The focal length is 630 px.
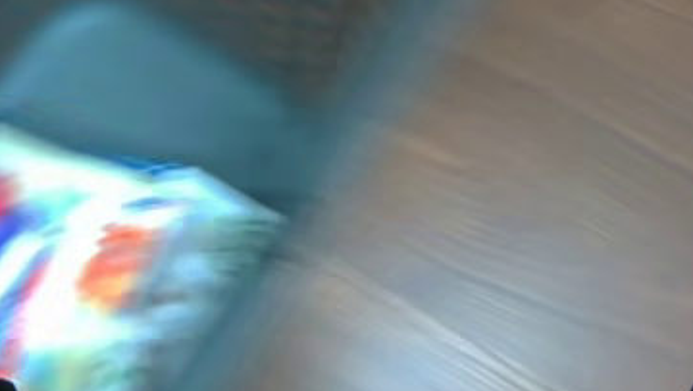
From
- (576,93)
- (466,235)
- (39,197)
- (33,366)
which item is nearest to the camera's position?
(33,366)

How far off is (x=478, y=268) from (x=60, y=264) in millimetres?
295

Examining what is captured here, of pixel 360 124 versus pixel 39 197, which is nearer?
pixel 39 197

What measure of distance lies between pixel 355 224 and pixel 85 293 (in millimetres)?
197

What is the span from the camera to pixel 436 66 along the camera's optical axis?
0.520 m

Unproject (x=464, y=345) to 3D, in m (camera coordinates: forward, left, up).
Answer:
(0.465, -0.088, -0.111)

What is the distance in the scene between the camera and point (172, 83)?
0.463m

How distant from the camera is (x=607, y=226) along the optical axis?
0.499 metres

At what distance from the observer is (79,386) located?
36.7 cm

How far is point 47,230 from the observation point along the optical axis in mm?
392

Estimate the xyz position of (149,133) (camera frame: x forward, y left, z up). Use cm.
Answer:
(45.2, 14.3, 4.5)

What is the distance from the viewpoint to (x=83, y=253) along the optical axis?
392 mm

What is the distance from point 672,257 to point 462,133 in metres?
0.193

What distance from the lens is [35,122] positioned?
0.447 meters

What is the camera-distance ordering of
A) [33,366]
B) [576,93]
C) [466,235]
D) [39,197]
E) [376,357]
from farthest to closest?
[576,93]
[466,235]
[376,357]
[39,197]
[33,366]

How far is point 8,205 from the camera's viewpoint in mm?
386

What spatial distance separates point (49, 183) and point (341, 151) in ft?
0.683

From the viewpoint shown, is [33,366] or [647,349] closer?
[33,366]

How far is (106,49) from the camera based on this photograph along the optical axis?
464mm

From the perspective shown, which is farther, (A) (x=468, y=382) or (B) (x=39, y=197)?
(A) (x=468, y=382)

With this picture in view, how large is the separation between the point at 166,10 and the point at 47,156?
132 millimetres

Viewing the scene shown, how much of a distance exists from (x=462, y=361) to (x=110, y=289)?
0.252 metres

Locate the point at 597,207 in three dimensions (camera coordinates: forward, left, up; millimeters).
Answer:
(502, -201, -9)
